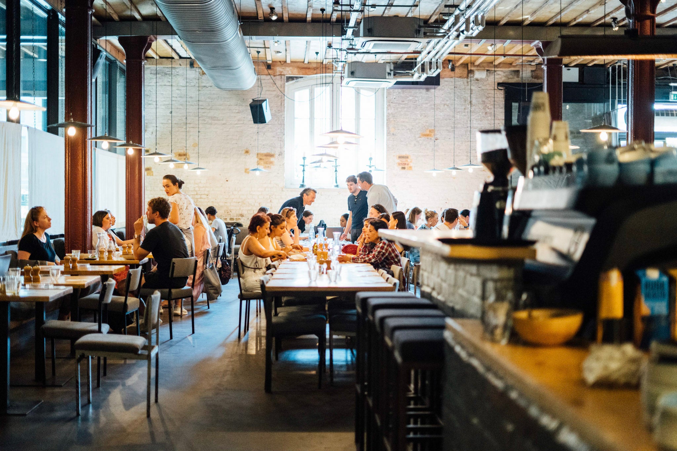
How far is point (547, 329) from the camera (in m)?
1.546
